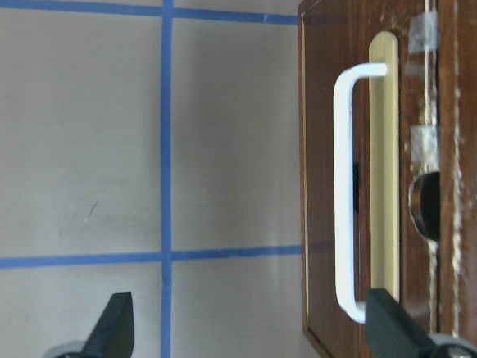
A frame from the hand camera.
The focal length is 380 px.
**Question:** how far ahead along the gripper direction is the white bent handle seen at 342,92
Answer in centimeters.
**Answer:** about 9.8 cm

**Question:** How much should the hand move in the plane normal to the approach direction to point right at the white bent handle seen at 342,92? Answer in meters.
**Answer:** 0.069 m right, then 0.093 m up

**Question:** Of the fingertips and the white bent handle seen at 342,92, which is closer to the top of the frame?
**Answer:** the white bent handle seen at 342,92

